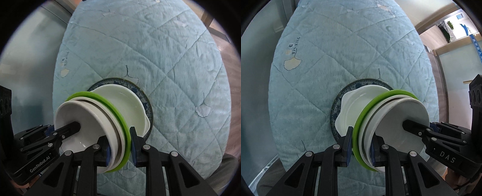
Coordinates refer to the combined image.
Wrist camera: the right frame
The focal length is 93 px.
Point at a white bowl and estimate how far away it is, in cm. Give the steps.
Pixel: (360, 104)
Edge pixels: (334, 125), (373, 85)
Apparent size = √((373 − 334)² + (125 − 85)²) = 56 px
Actual size ≈ 11.0 cm
Distance = focal length × actual size / apparent size = 93 × 11.0 / 56 = 18.3 cm
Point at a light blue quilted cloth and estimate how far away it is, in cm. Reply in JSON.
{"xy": [334, 45], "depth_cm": 18.9}
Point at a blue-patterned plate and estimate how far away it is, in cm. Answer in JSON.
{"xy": [335, 108], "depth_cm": 17.5}
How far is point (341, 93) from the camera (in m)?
0.179
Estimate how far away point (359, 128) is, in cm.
9.9
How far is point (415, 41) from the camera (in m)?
0.294
